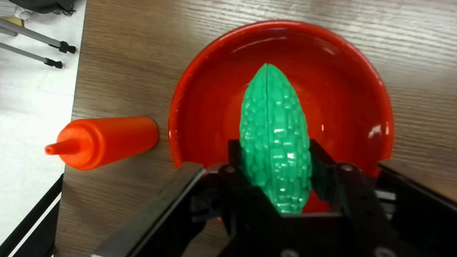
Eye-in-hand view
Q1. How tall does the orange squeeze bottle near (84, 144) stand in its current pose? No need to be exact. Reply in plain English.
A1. I'd say 11 centimetres.

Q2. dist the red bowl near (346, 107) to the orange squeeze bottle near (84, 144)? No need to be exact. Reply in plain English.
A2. Best guess: 20 centimetres.

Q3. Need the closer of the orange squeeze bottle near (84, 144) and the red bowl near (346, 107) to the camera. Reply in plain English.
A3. The orange squeeze bottle.

